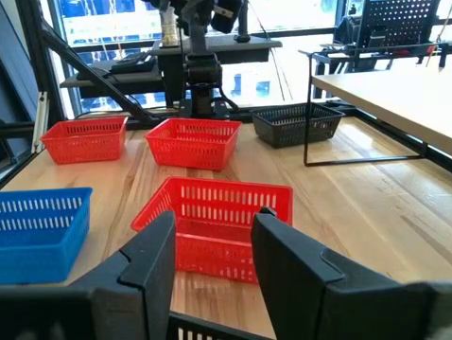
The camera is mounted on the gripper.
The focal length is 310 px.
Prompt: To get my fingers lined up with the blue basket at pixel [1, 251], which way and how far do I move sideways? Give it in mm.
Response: left 183 millimeters

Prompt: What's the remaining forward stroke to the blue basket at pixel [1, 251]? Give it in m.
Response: 0.14 meters

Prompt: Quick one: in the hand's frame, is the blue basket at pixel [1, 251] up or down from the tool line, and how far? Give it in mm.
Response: down 115 millimeters

